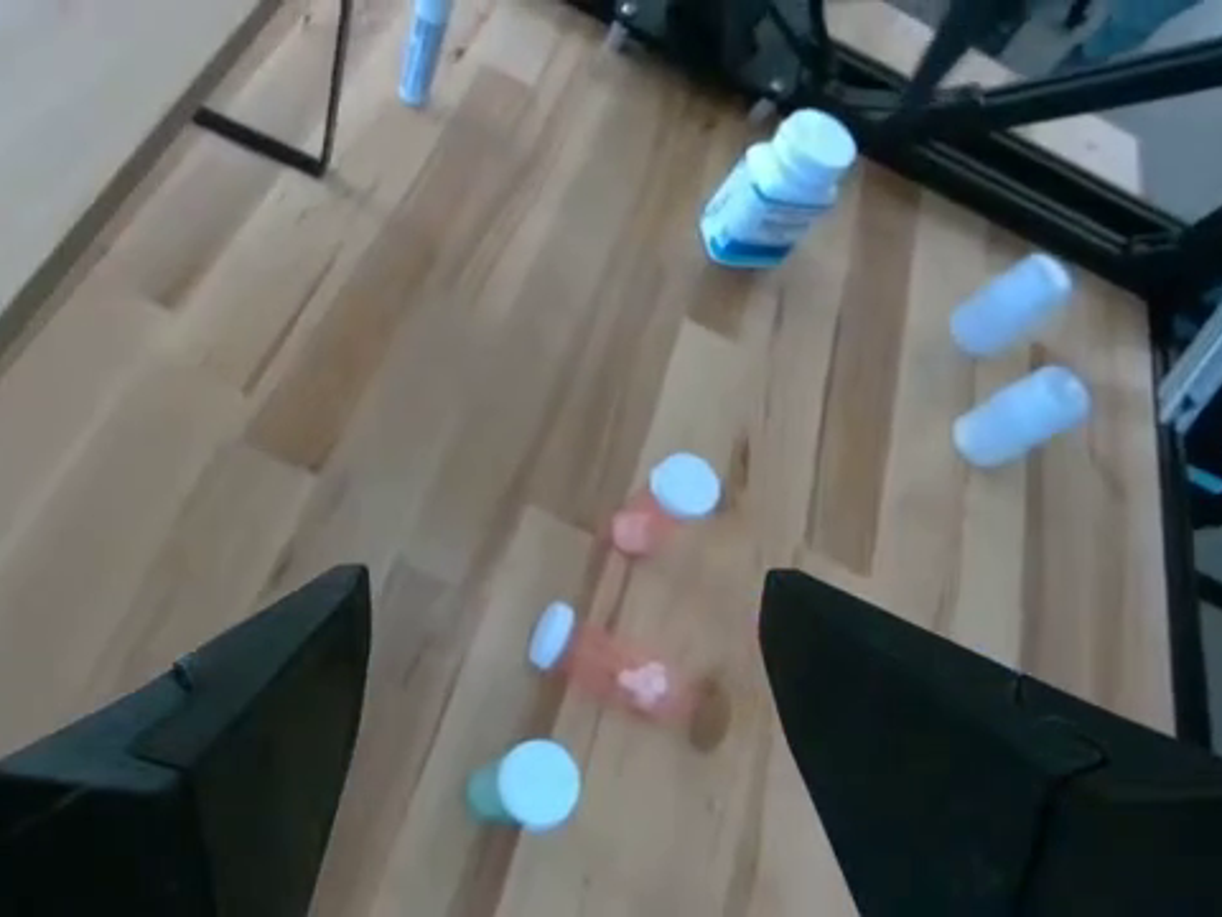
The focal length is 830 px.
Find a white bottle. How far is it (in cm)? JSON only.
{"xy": [775, 194], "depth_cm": 42.4}
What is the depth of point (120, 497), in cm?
32.9
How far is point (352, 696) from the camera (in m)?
0.096
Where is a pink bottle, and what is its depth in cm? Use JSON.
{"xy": [681, 497], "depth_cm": 32.8}
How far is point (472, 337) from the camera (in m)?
0.406
